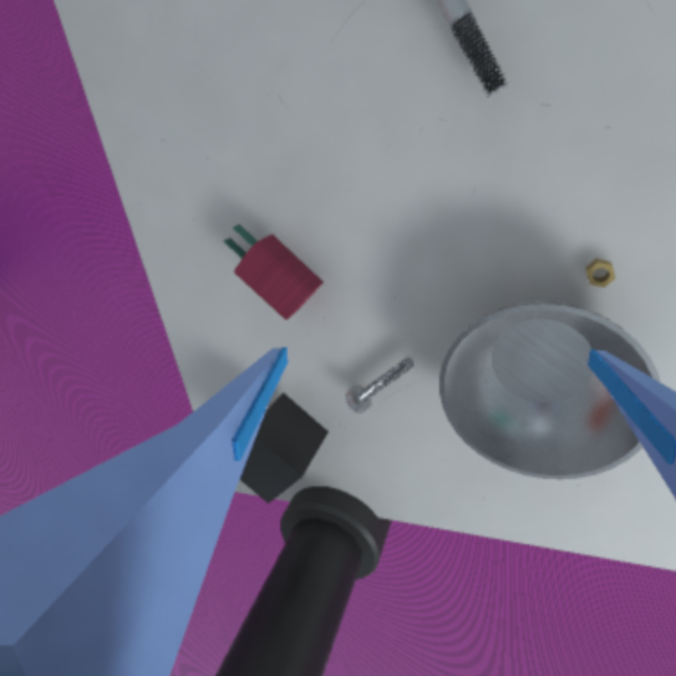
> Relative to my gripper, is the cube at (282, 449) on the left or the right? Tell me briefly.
Looks like left.
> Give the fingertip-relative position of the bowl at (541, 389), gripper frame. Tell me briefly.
Should be 7.8 centimetres right, 9.8 centimetres down and 13.7 centimetres forward.
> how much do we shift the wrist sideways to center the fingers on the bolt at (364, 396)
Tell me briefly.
About 3.3 centimetres left, I think.
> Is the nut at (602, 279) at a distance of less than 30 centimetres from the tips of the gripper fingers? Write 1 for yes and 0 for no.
1
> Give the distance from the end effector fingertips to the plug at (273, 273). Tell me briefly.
It measures 17.9 centimetres.
